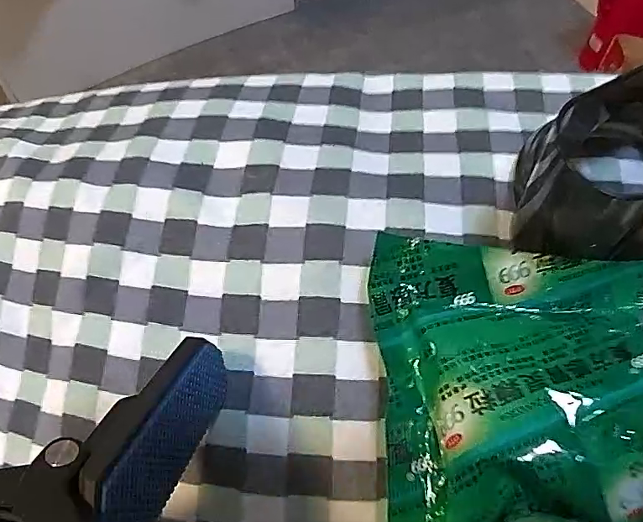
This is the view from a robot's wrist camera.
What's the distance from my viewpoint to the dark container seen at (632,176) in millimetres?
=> 132
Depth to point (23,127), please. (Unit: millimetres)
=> 169
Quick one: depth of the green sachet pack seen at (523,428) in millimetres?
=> 88
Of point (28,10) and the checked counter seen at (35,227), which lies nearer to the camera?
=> checked counter seen at (35,227)
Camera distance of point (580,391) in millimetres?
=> 90
